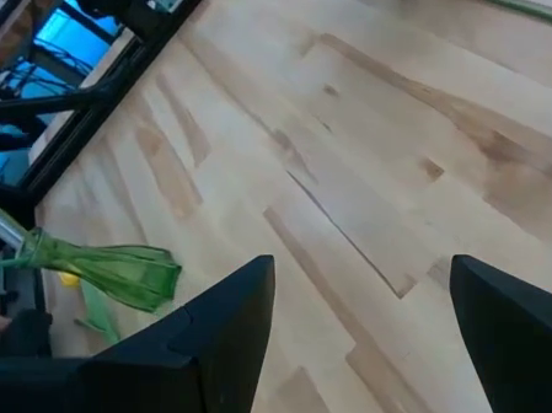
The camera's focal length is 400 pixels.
Prompt: What's the straight-line gap from fingertip to the green stem at (x=526, y=9)?
1: 6.7 cm 2: 29.1 cm 3: 13.9 cm
Response: 2

